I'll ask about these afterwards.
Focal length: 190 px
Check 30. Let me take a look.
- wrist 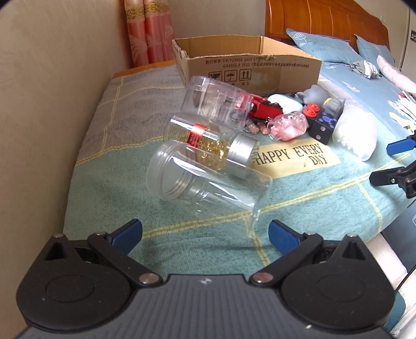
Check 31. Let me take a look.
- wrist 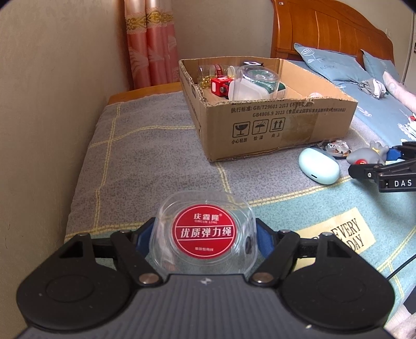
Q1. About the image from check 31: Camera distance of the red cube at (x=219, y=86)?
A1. 31.8 cm

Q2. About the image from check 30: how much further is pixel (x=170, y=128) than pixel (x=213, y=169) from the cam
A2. 4.2 cm

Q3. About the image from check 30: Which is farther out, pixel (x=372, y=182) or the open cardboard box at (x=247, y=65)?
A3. the open cardboard box at (x=247, y=65)

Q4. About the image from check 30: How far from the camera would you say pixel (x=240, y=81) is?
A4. 27.0 cm

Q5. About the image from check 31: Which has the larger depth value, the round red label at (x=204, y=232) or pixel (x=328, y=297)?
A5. the round red label at (x=204, y=232)

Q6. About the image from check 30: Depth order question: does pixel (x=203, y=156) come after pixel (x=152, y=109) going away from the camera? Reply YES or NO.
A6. NO

